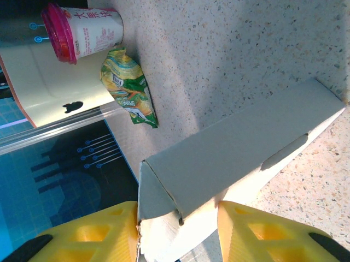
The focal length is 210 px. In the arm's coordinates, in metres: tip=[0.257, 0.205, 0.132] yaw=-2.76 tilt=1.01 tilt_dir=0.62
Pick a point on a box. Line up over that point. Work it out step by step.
Box: pixel (235, 147)
Where the gripper would land: (178, 212)
Error right in the image: about -0.004 m
Error up in the image: about 0.018 m
Image right, in the arm's axes = (cos(yaw), sin(yaw)) = (cos(-2.76), sin(-2.76)) = (-0.928, -0.372)
Image up, in the arm's axes = (-sin(yaw), cos(yaw)) = (0.372, -0.928)
Move = error right * image right + error up * image up = -0.004 * (-0.928, -0.372) + 0.018 * (0.372, -0.928) = (0.010, -0.015) m
Target = tip + move = (0.257, 0.205) + (0.010, -0.015) = (0.267, 0.190) m
Distance to move = sqrt(0.010^2 + (-0.015)^2) = 0.018 m
Already lined up (within 0.02 m)? 0.018 < 0.02, so yes
